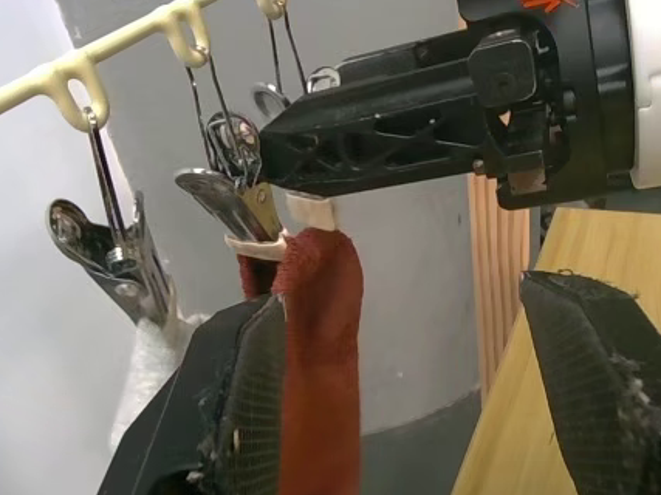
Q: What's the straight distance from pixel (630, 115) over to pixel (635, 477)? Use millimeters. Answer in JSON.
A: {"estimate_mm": 96}
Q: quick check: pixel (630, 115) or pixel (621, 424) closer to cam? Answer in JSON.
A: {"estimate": "pixel (621, 424)"}
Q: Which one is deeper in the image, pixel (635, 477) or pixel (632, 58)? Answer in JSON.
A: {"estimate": "pixel (632, 58)"}
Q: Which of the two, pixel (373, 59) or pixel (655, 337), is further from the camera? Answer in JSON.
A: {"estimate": "pixel (373, 59)"}
